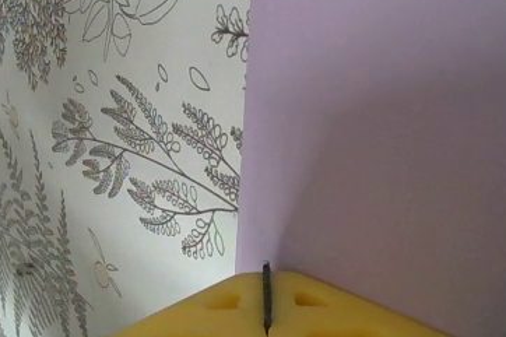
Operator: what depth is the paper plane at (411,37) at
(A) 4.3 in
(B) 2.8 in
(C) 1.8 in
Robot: B
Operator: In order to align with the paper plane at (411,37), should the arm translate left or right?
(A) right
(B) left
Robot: A
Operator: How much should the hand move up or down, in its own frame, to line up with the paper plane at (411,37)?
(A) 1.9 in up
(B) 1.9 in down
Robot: A
